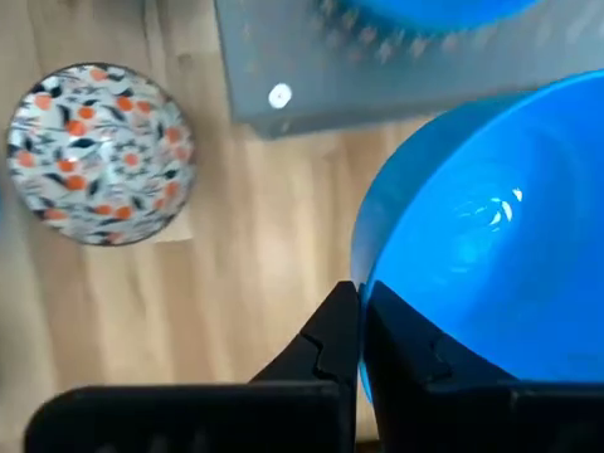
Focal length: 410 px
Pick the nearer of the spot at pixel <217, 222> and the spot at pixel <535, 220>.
the spot at pixel <535, 220>
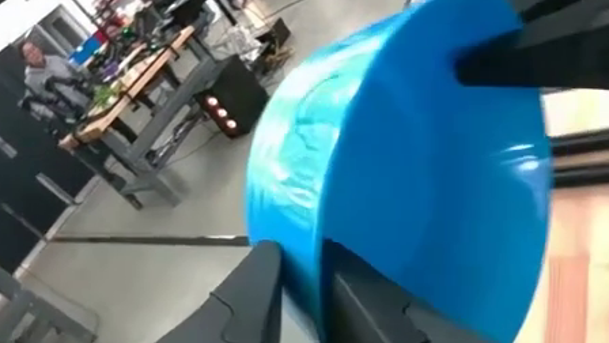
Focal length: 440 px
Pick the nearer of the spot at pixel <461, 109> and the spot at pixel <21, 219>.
the spot at pixel <461, 109>
